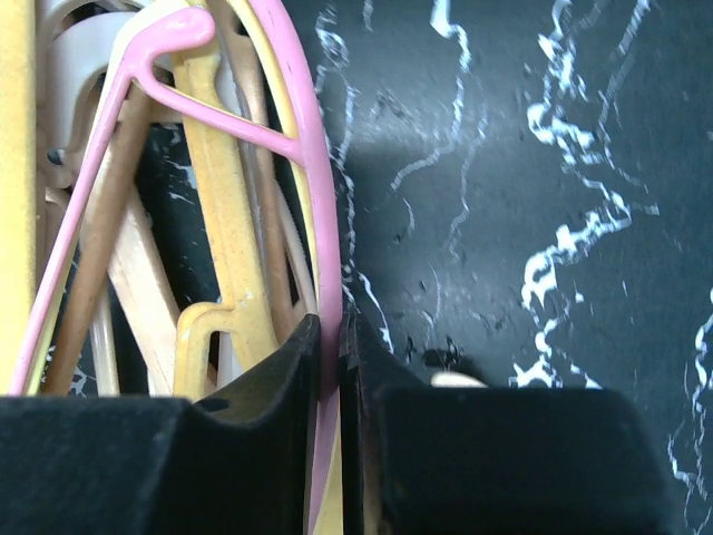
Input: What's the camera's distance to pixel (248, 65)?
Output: 6.2 inches
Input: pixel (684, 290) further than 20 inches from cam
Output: No
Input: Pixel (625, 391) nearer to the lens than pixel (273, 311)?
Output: No
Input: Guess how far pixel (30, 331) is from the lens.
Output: 6.2 inches
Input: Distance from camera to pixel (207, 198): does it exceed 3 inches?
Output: Yes
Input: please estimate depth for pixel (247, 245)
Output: 6.1 inches
